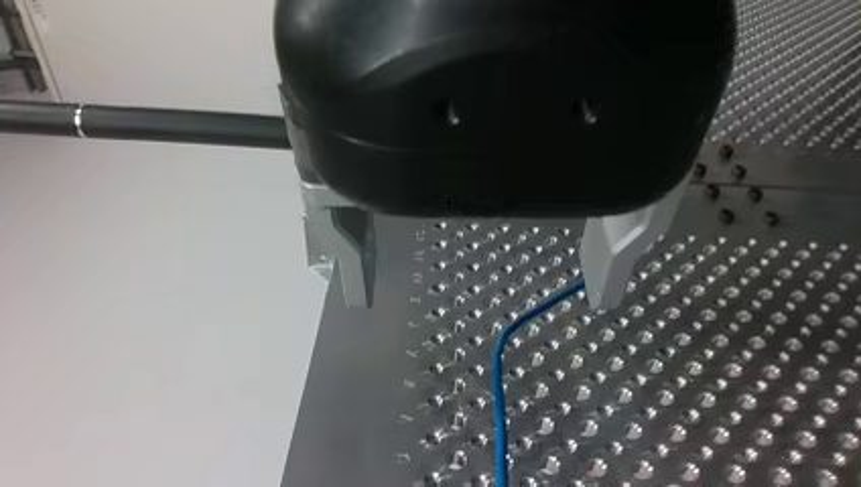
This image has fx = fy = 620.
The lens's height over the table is 23.6 cm.
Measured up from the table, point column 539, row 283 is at 0.0 cm.
